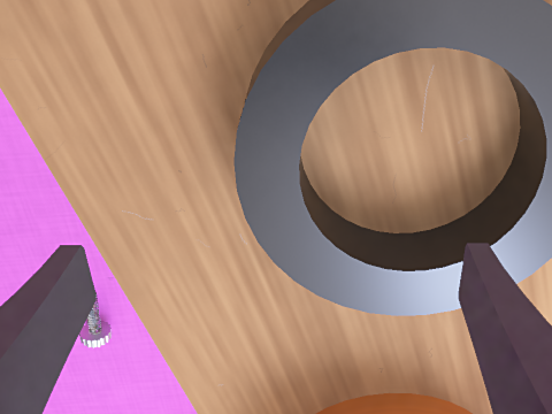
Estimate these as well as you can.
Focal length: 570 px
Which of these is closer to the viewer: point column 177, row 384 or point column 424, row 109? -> Point column 424, row 109.
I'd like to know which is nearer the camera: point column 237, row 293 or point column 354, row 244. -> Point column 354, row 244.
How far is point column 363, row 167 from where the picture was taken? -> 0.198 m.
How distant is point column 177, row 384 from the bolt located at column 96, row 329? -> 0.048 m.
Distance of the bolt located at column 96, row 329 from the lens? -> 0.230 m.
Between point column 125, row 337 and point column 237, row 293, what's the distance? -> 0.053 m.
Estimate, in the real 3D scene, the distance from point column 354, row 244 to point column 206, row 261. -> 0.060 m.
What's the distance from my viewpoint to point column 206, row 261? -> 0.220 m.
